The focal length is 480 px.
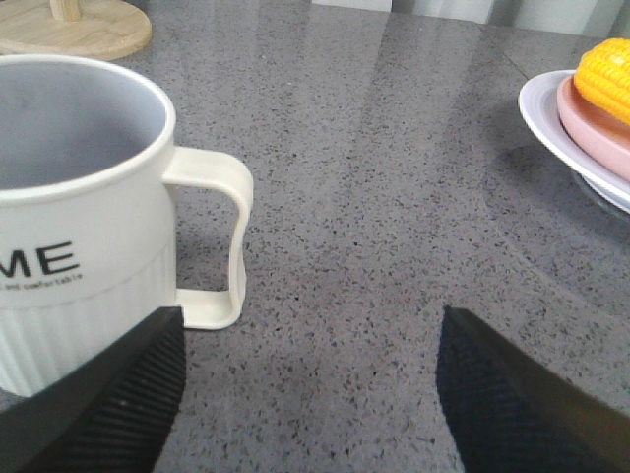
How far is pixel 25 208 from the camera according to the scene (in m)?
0.12

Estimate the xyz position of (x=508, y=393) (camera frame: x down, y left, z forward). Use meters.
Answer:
(0.028, -0.033, 0.082)

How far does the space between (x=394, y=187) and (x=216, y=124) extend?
0.13 meters

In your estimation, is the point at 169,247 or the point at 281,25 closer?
the point at 169,247

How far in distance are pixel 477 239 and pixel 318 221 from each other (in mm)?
93

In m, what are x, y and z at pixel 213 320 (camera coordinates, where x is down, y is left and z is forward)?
(0.039, 0.040, 0.200)

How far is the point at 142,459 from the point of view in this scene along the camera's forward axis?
0.09 meters

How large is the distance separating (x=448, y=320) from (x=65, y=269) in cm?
10.4

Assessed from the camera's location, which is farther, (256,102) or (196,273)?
(256,102)

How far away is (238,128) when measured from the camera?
0.34 meters

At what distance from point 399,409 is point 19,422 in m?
0.16

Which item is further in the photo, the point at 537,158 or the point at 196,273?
the point at 537,158

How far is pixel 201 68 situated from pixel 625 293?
0.34m

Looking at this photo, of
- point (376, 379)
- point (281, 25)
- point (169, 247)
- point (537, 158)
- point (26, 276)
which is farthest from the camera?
point (281, 25)

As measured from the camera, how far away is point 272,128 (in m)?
0.34

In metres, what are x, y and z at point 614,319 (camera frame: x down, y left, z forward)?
(0.048, -0.153, 0.247)

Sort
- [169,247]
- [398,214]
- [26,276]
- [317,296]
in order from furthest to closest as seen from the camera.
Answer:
[398,214] → [317,296] → [169,247] → [26,276]

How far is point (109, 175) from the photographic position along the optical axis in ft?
0.42

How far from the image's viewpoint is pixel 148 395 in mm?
92

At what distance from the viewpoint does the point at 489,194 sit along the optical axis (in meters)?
0.32

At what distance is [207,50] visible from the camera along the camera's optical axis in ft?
1.41

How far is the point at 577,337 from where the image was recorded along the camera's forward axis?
235 millimetres

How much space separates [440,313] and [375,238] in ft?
0.18
